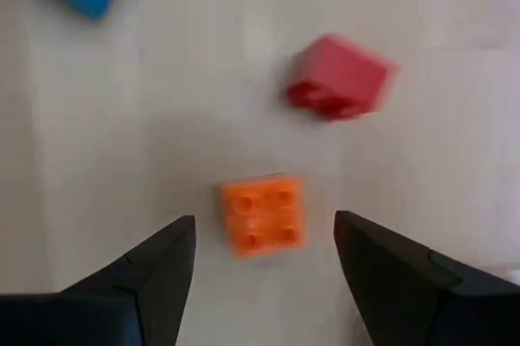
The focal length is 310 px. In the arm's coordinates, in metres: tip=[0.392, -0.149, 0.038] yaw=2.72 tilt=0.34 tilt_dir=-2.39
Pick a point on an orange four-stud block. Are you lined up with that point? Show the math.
Orange four-stud block: pixel (260, 213)
Where the gripper would land: (251, 216)
Error right in the picture ~ 0.004 m
Error up in the picture ~ 0.001 m
Picture right, in the arm's axes = (cos(yaw), sin(yaw)) = (cos(2.72), sin(2.72)) = (-0.912, 0.409)
Picture up, in the arm's axes = (-sin(yaw), cos(yaw)) = (-0.409, -0.912)
Move = error right * picture right + error up * picture up = 0.004 * (-0.912, 0.409) + 0.001 * (-0.409, -0.912) = (-0.004, 0.001) m
Goal = tip + move = (0.392, -0.149) + (-0.004, 0.001) = (0.388, -0.148) m
Length of the move = sqrt((-0.004)**2 + 0.001**2) = 0.004 m
Lined up (within 0.02 m)? 0.004 < 0.02, so yes
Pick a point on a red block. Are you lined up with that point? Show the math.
Red block: pixel (339, 78)
Where the gripper would land: (251, 216)
Error right in the picture ~ 0.030 m
Error up in the picture ~ 0.054 m
Picture right, in the arm's axes = (cos(yaw), sin(yaw)) = (cos(2.72), sin(2.72)) = (-0.912, 0.409)
Picture up, in the arm's axes = (-sin(yaw), cos(yaw)) = (-0.409, -0.912)
Move = error right * picture right + error up * picture up = 0.030 * (-0.912, 0.409) + 0.054 * (-0.409, -0.912) = (-0.049, -0.037) m
Goal = tip + move = (0.392, -0.149) + (-0.049, -0.037) = (0.343, -0.186) m
Length of the move = sqrt((-0.049)**2 + (-0.037)**2) = 0.061 m
Lined up (within 0.02 m)? 0.061 >= 0.02, so no
